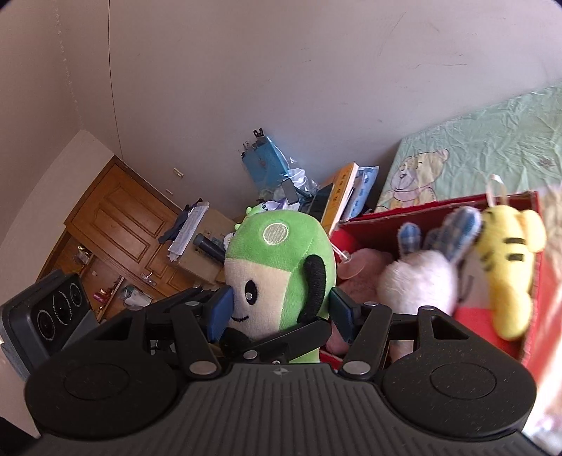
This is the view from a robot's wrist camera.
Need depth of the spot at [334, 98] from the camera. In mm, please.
675 mm.
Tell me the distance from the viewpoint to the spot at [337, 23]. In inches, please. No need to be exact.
18 in.
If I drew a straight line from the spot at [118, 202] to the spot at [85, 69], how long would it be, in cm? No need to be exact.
146 cm.
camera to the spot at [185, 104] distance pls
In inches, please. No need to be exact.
40 in.
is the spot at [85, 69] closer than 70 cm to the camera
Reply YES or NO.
NO.
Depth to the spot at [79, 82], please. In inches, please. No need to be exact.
50 in.
